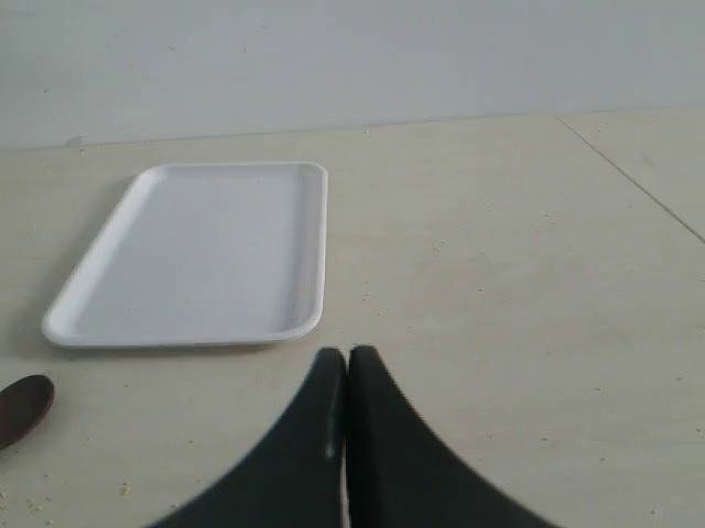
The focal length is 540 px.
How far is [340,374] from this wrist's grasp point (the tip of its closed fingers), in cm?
2.0

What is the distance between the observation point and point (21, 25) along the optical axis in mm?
558

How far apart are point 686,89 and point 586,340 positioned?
498mm

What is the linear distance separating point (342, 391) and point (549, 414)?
26.7 cm

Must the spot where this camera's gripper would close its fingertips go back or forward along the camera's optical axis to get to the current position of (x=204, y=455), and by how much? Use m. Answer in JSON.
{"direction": "forward", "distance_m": 0.184}

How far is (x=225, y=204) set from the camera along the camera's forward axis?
52.4 cm

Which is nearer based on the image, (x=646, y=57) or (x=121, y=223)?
(x=121, y=223)

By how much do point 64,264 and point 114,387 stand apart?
0.155m

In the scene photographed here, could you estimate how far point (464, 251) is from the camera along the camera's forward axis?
0.457 metres

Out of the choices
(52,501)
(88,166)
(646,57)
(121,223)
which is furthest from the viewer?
(646,57)

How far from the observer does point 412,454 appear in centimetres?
7.6

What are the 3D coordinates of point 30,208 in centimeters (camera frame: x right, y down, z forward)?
(-30.7, -3.1, 52.6)

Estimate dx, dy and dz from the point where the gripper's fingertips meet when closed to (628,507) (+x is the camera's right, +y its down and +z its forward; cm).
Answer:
(14.1, 10.2, 15.5)

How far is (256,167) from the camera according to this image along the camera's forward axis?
0.573 m

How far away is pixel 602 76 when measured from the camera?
2.211ft

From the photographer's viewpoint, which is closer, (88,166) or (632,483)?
(632,483)

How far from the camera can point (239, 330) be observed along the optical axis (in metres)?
0.382

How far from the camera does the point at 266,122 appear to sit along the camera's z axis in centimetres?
66.0

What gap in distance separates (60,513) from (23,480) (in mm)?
33

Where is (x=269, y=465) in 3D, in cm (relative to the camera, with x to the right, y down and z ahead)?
(-1.1, 3.0, 7.2)

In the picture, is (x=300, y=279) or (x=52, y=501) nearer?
(x=52, y=501)

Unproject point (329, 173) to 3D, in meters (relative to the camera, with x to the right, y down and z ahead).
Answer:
(-0.021, -0.073, 0.577)

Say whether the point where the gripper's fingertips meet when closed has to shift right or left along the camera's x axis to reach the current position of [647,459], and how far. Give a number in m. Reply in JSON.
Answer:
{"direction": "right", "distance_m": 0.161}

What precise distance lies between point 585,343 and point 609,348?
0.049 ft

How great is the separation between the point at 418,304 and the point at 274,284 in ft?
0.367

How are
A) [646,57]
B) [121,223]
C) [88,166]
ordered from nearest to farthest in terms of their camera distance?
[121,223] → [88,166] → [646,57]

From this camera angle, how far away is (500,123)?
0.677 m
